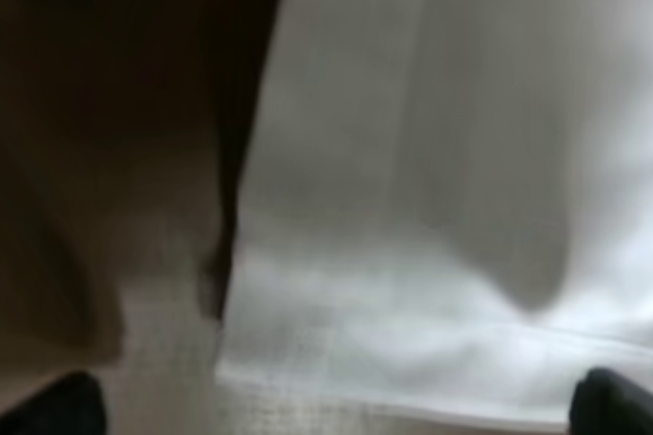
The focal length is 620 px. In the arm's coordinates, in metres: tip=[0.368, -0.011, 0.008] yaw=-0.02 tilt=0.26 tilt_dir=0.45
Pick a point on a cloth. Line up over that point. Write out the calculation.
Cloth: pixel (595, 171)
Where the gripper would land: (310, 329)
Gap right in the picture ≈ 0.054 m
Gap up in the picture ≈ 0.028 m
Picture right, in the arm's axes = (cos(yaw), sin(yaw)) = (cos(-0.02), sin(-0.02)) = (1.000, -0.020)
Picture up, in the arm's axes = (-sin(yaw), cos(yaw)) = (0.020, 1.000)
Move = gap right · picture right + gap up · picture up = 0.054 · (1.000, -0.020) + 0.028 · (0.020, 1.000) = (0.055, 0.027) m
New position = tip + move = (0.368, -0.011) + (0.055, 0.027) = (0.423, 0.016) m
Distance to move = √(0.055² + 0.027²) = 0.061 m
Lined up before the move (within 0.02 m)? 0.061 ≥ 0.02, so no
